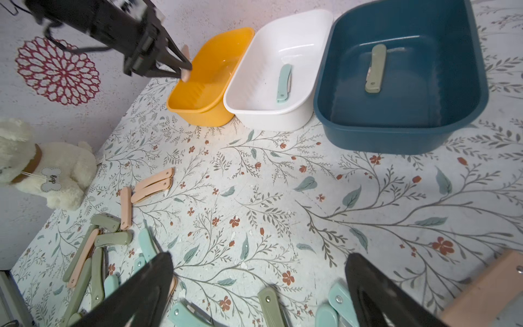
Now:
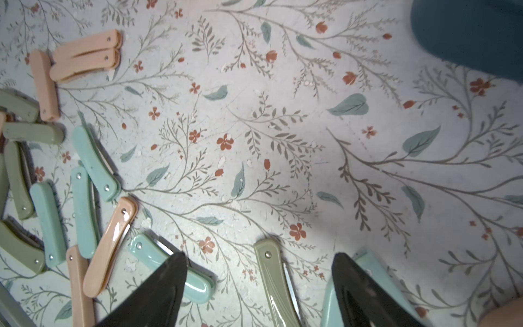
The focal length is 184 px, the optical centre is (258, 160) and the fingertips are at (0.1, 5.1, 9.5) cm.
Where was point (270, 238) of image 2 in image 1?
[269, 286]
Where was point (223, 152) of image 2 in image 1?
[233, 228]
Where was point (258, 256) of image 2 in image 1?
[261, 302]
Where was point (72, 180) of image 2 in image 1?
[134, 268]
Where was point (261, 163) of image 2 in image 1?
[258, 231]
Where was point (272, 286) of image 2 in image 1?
[273, 325]
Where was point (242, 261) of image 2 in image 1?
[251, 312]
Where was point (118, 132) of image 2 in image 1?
[167, 228]
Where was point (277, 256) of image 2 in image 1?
[275, 299]
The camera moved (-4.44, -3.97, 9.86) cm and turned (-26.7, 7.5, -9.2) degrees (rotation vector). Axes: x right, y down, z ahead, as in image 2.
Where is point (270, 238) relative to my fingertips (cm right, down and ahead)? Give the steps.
Same point in image 1: (269, 286)
Lens distortion: small, but non-square pixels can throw off triangulation
Estimated depth ~ 16.6 cm
Right of the camera ~ 1.0 cm
Down from the camera ~ 6.6 cm
Offset = (right, down, depth) - fingertips = (1.0, 6.6, 16.6) - (0.1, 5.1, 9.5) = (0.9, 1.5, 7.1) cm
Between the fingers? no
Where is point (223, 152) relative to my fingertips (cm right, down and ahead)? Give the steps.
Same point in image 1: (233, 228)
Lens distortion: small, but non-square pixels can throw off triangulation
Estimated depth ~ 18.9 cm
Right of the camera = (x - centre x) * depth / focal length = (223 - 258) * 18.9 / 184 = -3.6 cm
Down from the camera = (y - centre y) * depth / focal length = (152 - 160) * 18.9 / 184 = -0.8 cm
Offset = (right, down, depth) - fingertips = (-3.6, -0.8, 18.9) - (0.1, 5.1, 9.5) = (-3.7, -5.9, 9.4) cm
Between the fingers? no
